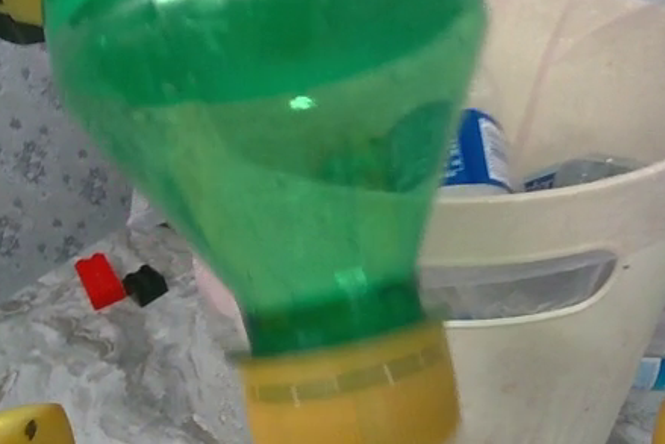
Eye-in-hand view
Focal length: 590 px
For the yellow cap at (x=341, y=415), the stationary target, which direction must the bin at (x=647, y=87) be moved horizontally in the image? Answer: left
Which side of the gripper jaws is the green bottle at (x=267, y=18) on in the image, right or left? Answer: left
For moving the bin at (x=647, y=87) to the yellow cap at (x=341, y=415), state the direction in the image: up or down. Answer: down
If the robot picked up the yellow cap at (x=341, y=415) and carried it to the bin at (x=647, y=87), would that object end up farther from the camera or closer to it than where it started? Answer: farther
